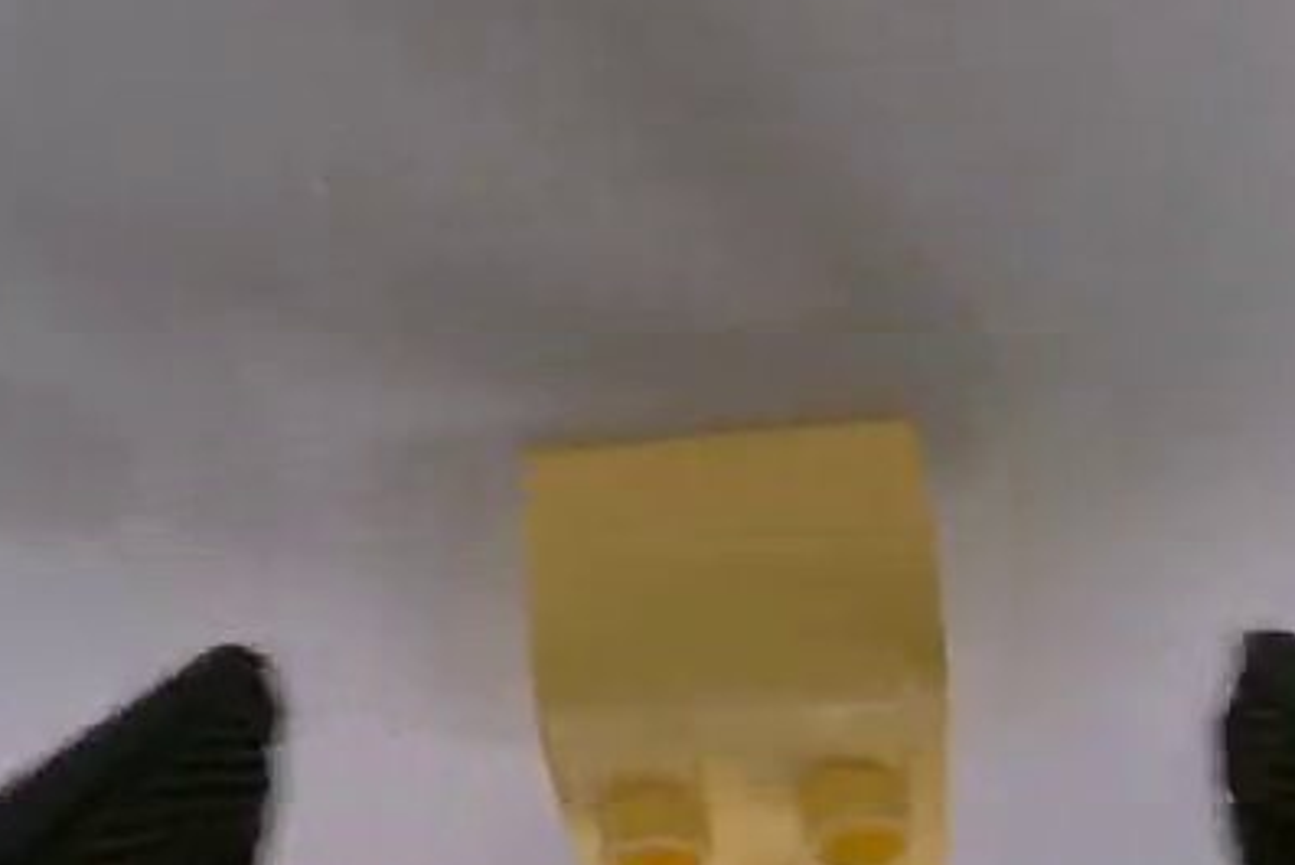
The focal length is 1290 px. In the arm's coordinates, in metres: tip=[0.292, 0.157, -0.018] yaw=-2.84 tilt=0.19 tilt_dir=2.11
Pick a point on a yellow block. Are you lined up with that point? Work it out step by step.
Yellow block: pixel (735, 592)
Spot straight below the gripper: (760, 713)
Gap right in the image ≈ -0.002 m
Gap up in the image ≈ 0.008 m
Image right, in the arm's axes = (cos(yaw), sin(yaw)) = (cos(-2.84), sin(-2.84)) = (-0.955, -0.297)
Image up, in the arm's axes = (-sin(yaw), cos(yaw)) = (0.297, -0.955)
Move = gap right * image right + gap up * image up = -0.002 * (-0.955, -0.297) + 0.008 * (0.297, -0.955) = (0.004, -0.007) m
New position = tip + move = (0.292, 0.157) + (0.004, -0.007) = (0.296, 0.150) m
Length of the move = sqrt(0.004^2 + (-0.007)^2) = 0.008 m
Lined up (within 0.02 m)? 0.008 < 0.02, so yes
